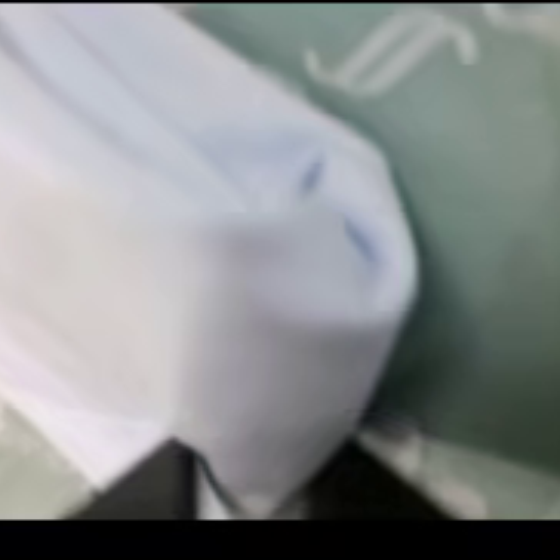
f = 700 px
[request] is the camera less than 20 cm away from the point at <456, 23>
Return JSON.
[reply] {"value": true}
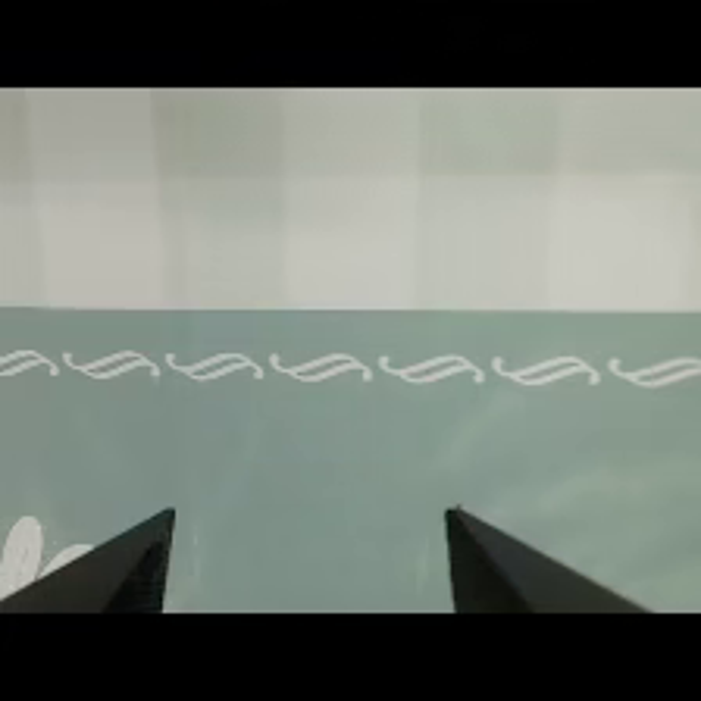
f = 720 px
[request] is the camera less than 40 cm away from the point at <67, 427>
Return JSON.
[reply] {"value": true}
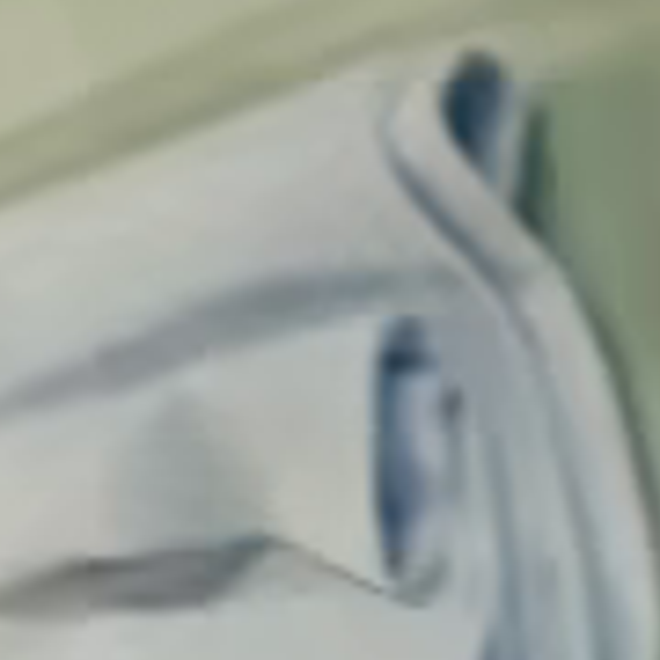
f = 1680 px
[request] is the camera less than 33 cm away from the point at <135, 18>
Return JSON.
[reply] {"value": true}
